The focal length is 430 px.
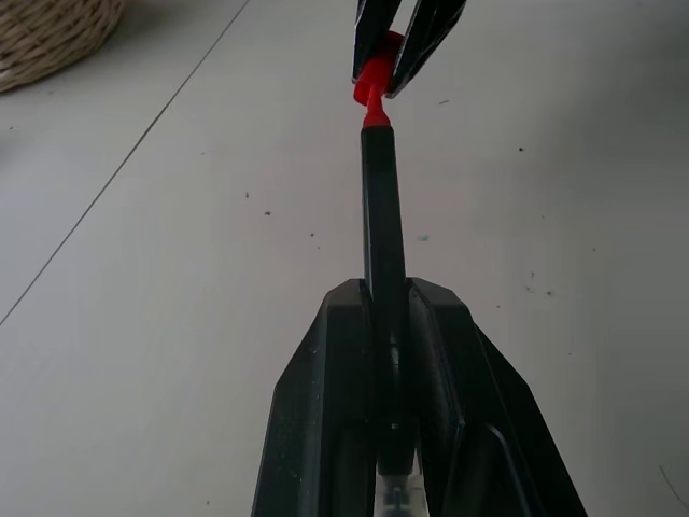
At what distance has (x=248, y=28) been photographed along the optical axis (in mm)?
310

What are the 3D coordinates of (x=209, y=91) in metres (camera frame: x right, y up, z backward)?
(-0.086, 0.108, -0.269)

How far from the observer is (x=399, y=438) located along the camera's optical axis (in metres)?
0.077

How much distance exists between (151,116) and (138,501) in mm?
221

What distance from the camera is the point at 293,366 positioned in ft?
0.227

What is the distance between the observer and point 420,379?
0.245 feet

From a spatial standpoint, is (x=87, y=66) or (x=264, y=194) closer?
(x=264, y=194)

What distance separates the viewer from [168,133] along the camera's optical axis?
251 millimetres

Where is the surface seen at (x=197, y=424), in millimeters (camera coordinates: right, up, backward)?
(-48, -54, -137)

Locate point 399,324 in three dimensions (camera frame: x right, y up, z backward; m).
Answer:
(0.011, -0.013, -0.083)

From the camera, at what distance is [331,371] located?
64mm

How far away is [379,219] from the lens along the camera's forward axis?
9.6 cm

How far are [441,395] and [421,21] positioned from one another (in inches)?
3.64

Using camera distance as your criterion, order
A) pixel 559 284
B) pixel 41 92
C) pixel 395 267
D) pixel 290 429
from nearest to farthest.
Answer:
1. pixel 290 429
2. pixel 395 267
3. pixel 559 284
4. pixel 41 92

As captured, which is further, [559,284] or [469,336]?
[559,284]

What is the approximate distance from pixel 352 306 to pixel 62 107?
1.017 ft

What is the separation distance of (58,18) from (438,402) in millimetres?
374

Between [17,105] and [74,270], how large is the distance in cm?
19.1

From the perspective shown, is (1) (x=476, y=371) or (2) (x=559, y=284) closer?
(1) (x=476, y=371)

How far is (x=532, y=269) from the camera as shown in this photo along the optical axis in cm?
14.8

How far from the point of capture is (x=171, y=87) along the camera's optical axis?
0.918 feet

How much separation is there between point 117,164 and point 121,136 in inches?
1.05

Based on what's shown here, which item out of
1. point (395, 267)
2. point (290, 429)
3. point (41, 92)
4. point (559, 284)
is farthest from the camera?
point (41, 92)
